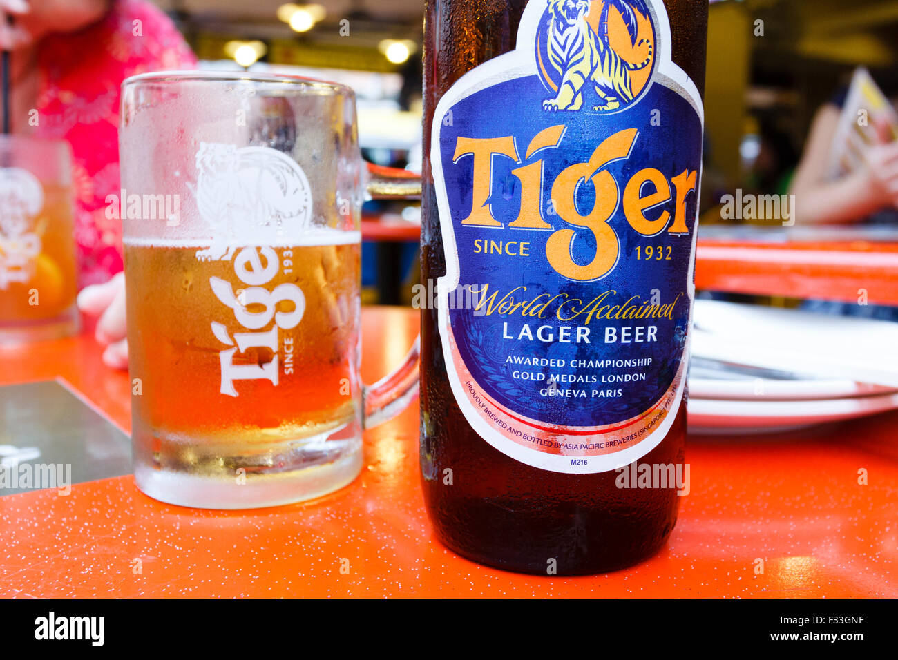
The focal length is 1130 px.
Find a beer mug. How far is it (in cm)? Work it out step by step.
Pixel: (249, 287)
Edges: (238, 75), (260, 507)
Apparent size = √((260 - 238)² + (507 - 75)²) = 433 px
True size ≈ 13.9 cm
Distance = focal length × true size / apparent size = 1130 × 13.9 / 433 = 36.3 cm
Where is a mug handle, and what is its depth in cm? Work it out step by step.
Pixel: (409, 371)
Edges: (392, 418), (394, 168)
Apparent size = √((394 - 392)² + (418 - 168)²) = 250 px
True size ≈ 8.7 cm
Distance = focal length × true size / apparent size = 1130 × 8.7 / 250 = 39.3 cm
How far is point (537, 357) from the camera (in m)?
0.324
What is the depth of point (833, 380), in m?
0.420
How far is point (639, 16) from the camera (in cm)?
32.0
